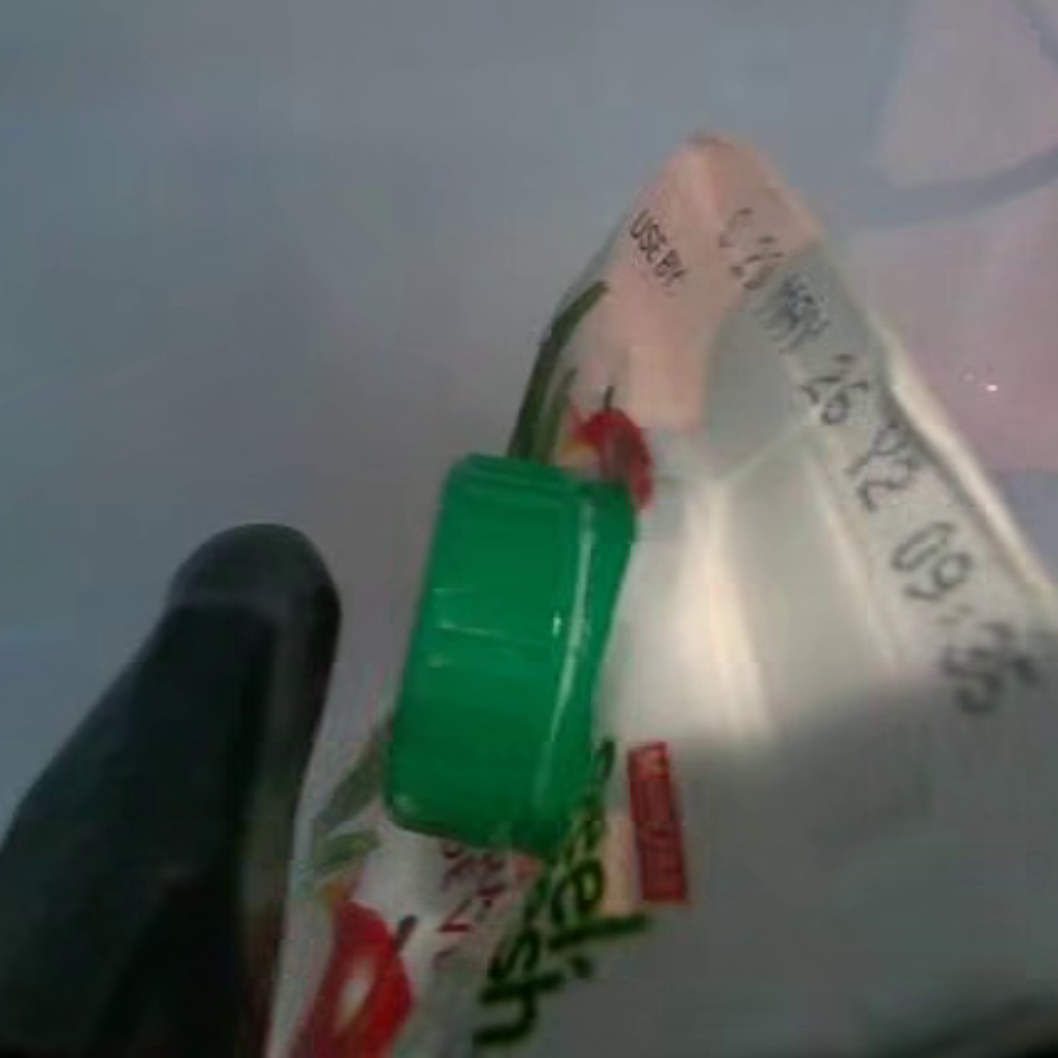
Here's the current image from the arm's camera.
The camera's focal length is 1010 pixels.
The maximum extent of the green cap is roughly 3 centimetres.
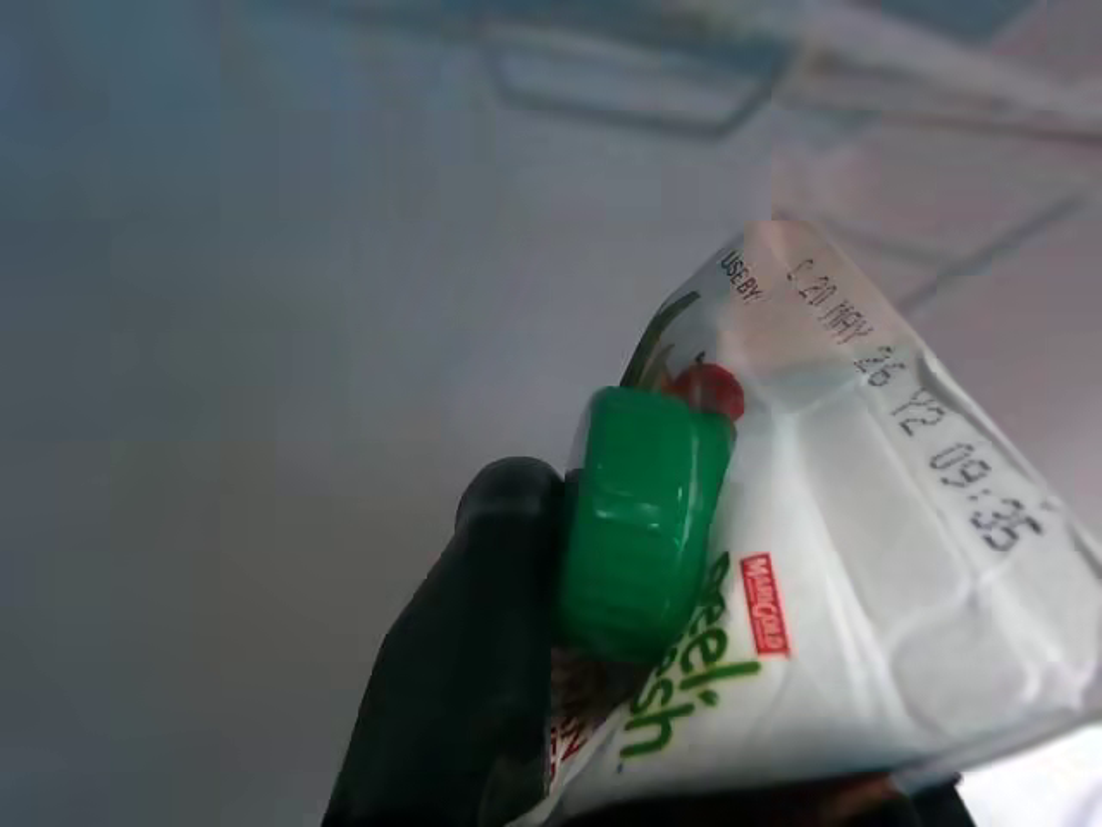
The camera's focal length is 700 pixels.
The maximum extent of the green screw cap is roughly 3 centimetres.
